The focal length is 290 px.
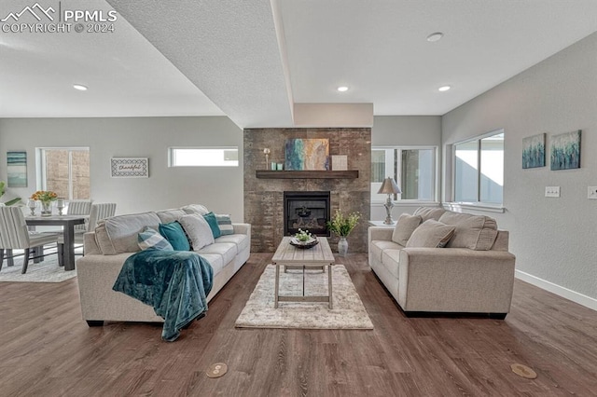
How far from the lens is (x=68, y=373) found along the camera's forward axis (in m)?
1.85

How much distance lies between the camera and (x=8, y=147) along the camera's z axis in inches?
249

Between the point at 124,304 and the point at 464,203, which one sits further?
the point at 464,203

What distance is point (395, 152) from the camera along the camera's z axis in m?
6.25

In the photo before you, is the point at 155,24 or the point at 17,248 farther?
the point at 17,248

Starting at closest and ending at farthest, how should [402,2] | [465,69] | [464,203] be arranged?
[402,2] → [465,69] → [464,203]

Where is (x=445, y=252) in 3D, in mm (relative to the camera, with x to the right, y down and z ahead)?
(1344, 491, 2615)

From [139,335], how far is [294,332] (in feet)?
4.16

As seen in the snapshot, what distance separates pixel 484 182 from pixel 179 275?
196 inches

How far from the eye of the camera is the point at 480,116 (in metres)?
4.73

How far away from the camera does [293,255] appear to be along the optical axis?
9.75ft

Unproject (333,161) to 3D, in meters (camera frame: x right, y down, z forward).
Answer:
(0.67, -0.70, 5.45)

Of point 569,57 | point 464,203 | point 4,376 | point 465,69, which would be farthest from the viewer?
point 464,203

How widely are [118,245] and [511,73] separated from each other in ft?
16.8

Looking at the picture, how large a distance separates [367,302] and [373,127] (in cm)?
429

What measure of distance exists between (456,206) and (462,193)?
33 cm

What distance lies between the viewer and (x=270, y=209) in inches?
220

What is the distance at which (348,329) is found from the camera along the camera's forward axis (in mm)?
2398

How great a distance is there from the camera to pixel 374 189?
6258 mm

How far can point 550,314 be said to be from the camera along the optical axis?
2.73 meters

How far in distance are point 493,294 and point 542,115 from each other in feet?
7.90

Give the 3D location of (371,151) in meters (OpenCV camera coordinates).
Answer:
(1.55, -1.00, 6.04)

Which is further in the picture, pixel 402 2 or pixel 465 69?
pixel 465 69
